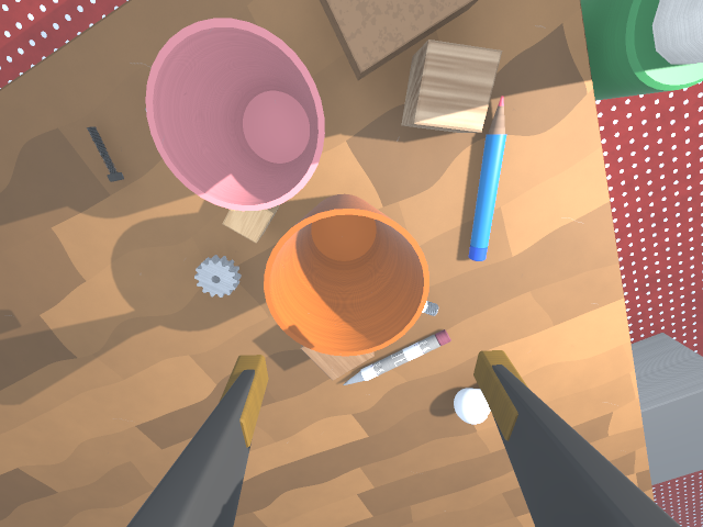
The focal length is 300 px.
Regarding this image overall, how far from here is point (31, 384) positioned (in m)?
0.314

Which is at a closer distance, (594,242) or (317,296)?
(317,296)

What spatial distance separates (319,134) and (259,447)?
0.372 meters

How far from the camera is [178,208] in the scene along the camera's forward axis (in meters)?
0.249

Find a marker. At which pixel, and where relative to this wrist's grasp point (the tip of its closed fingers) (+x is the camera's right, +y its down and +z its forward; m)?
(488,184), offset (0.100, -0.100, 0.124)

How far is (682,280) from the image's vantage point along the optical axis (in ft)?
3.586

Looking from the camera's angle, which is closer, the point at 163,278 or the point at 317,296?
the point at 317,296

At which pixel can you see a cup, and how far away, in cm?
[346,279], 24.4 cm

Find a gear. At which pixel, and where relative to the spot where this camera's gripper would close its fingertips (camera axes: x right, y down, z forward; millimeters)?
(214, 280), offset (-128, -23, 152)

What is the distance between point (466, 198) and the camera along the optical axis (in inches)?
10.08

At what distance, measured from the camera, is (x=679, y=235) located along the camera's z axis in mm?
1022

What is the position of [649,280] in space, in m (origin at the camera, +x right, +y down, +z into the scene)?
(1.068, 0.061, 1.087)

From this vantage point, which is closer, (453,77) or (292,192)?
(292,192)

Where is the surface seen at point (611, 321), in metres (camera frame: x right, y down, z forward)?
(0.268, 0.059, 0.313)

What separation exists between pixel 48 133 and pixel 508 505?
66.2 centimetres

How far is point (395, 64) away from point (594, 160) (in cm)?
18.0

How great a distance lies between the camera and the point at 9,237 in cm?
25.3

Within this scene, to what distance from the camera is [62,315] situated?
0.932 ft

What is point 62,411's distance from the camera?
330 mm

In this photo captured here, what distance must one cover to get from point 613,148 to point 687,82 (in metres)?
0.907

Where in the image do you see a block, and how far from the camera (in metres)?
(249,222), 0.228 metres

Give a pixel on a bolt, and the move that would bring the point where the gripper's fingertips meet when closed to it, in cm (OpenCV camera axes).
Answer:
(104, 155), offset (-19.1, -11.9, 11.2)

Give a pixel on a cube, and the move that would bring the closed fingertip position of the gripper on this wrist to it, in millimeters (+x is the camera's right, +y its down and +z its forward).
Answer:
[450,87], offset (52, -145, 69)
